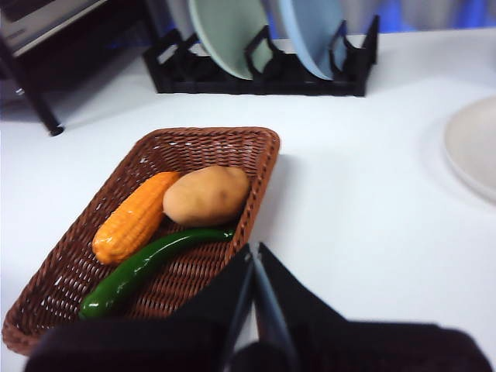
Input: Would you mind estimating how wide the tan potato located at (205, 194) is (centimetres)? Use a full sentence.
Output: Width-wise, the tan potato located at (205, 194) comes in at 6.0 cm.
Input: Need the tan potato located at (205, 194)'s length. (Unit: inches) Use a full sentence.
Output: The span of the tan potato located at (205, 194) along its longest direction is 3.5 in.
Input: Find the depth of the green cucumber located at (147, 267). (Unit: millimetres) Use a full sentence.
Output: The estimated depth of the green cucumber located at (147, 267) from the camera is 342 mm.
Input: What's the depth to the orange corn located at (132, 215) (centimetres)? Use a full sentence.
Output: Relative to the camera, the orange corn located at (132, 215) sits at a depth of 36.7 cm.
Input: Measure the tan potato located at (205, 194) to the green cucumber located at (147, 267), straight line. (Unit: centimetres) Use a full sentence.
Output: The tan potato located at (205, 194) and the green cucumber located at (147, 267) sit about 9.0 cm from each other.
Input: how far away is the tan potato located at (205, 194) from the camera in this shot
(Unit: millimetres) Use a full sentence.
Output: The distance between the lens and the tan potato located at (205, 194) is 349 mm.
